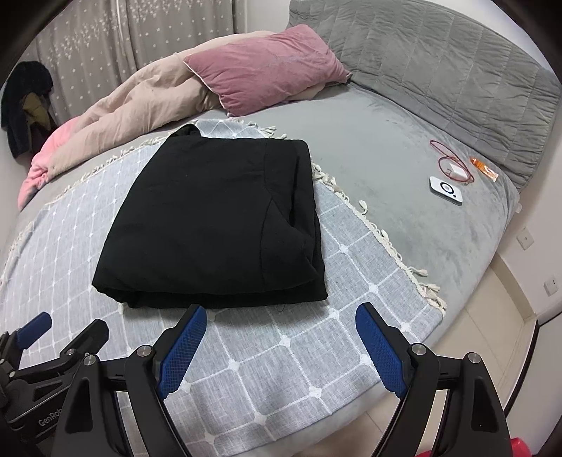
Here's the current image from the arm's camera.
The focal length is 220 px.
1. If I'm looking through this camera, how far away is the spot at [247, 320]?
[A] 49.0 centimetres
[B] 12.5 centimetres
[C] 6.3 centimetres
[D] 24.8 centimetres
D
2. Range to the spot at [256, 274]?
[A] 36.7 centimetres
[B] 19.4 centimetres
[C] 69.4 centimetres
B
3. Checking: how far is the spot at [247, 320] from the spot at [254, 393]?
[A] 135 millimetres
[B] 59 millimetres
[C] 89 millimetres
C
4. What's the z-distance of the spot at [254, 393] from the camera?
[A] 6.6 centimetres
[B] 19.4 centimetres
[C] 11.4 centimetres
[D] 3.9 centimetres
B
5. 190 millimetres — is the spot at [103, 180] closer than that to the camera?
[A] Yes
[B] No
B
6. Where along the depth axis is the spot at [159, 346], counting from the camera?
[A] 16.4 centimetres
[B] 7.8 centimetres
B
